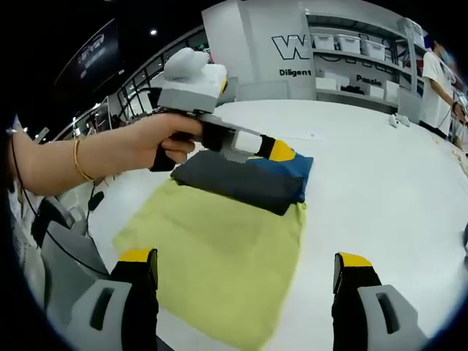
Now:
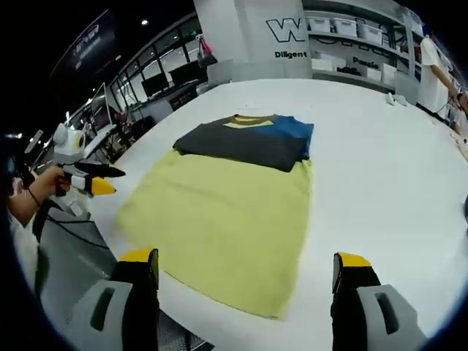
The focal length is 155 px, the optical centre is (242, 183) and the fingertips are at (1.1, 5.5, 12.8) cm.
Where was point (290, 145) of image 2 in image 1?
[287, 184]
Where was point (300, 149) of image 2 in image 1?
[297, 190]
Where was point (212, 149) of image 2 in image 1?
[209, 183]
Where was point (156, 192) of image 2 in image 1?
[153, 223]
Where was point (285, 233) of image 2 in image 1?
[271, 280]
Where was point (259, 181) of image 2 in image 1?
[252, 225]
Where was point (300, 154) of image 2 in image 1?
[296, 196]
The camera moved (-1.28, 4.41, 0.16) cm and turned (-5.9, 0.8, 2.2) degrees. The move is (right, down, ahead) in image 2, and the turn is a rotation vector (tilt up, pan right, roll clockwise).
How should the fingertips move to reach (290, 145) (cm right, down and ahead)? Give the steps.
Same point in image 1: (287, 184)
Lens distortion: too large to triangulate
Depth by eye ≈ 28.5 cm
Right of the camera ≈ 9.4 cm
Down from the camera ≈ -7.4 cm
Offset = (right, down, depth) − fingertips = (9.4, -7.4, 28.5) − (1.1, 5.5, 12.8) = (8.3, -12.9, 15.7) cm
Is that point where the fingertips would close? no
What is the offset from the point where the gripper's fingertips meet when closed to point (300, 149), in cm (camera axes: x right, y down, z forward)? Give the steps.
Same point in image 1: (297, 190)
Lens distortion: too large to triangulate
Depth by eye ≈ 26.5 cm
Right of the camera ≈ 10.7 cm
Down from the camera ≈ -6.2 cm
Offset = (right, down, depth) − fingertips = (10.7, -6.2, 26.5) − (1.1, 5.5, 12.8) = (9.6, -11.7, 13.7) cm
Is that point where the fingertips would close? no
